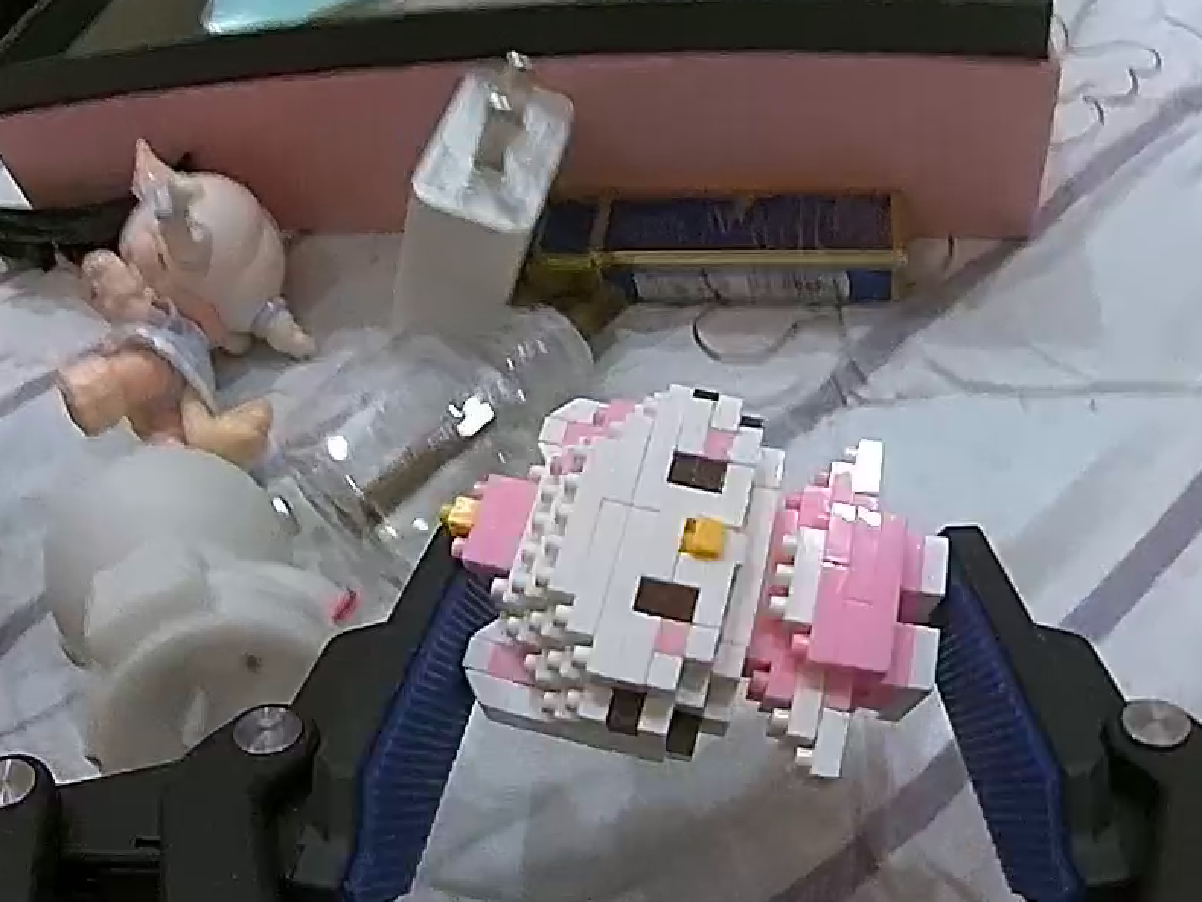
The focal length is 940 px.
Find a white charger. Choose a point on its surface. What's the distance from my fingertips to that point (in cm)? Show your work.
Where the fingertips would meet: pixel (710, 573), depth ~ 12.9 cm
White charger: pixel (479, 194), depth ~ 16.3 cm
Ahead = object depth - fingertip depth = 16.3 - 12.9 = 3.4 cm
Right of the fingertips ~ -4.1 cm
Down from the fingertips ~ -5.8 cm
Straight-line distance = sqrt(ahead**2 + right**2 + down**2) = sqrt(3.4**2 + (-4.1)**2 + (-5.8)**2) = 7.9 cm
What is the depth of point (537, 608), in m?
0.098
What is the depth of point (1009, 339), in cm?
18.1
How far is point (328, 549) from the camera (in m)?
0.164
